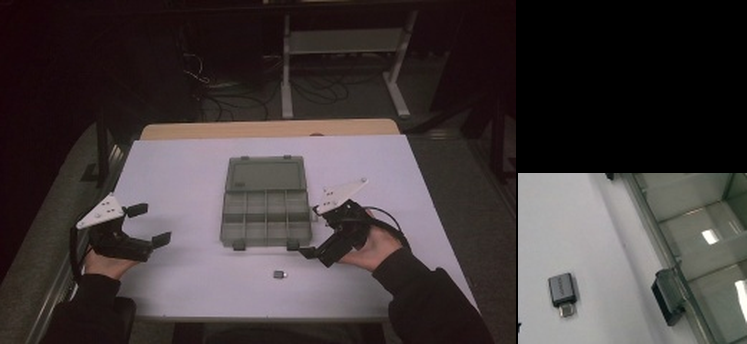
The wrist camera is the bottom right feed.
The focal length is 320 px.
point 697,257–the adapter near 563,294 distance - 0.084 metres
the adapter near 563,294 camera depth - 0.199 metres
point 697,257-point 586,244 closer to camera - point 697,257
point 577,267 compared to point 666,251, nearer - point 666,251
